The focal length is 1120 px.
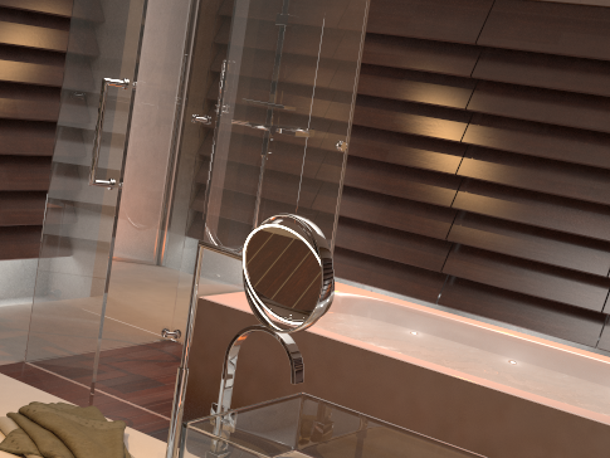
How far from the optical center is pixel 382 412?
3.86 meters

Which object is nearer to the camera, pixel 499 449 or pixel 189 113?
pixel 499 449

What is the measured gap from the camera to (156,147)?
5.29m

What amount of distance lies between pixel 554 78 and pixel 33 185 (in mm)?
2885

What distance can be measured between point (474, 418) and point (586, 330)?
2.52 m

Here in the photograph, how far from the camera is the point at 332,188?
4.96 m

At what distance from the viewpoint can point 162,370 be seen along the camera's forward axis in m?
5.09

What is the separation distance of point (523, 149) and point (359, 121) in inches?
43.7

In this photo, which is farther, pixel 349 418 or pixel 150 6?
pixel 150 6

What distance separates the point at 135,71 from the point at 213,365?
1156 millimetres

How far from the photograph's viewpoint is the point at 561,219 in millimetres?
6032

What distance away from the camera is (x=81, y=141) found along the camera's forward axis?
176 inches

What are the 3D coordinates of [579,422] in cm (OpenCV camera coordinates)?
(84, 59, 344)

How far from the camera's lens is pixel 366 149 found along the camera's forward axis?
6757 mm

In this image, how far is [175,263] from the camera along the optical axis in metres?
5.56

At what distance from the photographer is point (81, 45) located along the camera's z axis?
4563 millimetres

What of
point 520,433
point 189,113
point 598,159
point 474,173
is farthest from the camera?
point 474,173

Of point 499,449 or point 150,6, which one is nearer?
point 499,449

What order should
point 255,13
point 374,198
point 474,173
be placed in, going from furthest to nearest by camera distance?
point 374,198
point 474,173
point 255,13

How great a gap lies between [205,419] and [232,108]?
249cm

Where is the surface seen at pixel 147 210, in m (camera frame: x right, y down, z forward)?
(-0.74, -0.09, 5.33)

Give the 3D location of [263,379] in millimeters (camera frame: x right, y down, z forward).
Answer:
(-151, 548, 4168)

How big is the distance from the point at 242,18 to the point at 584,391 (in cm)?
188
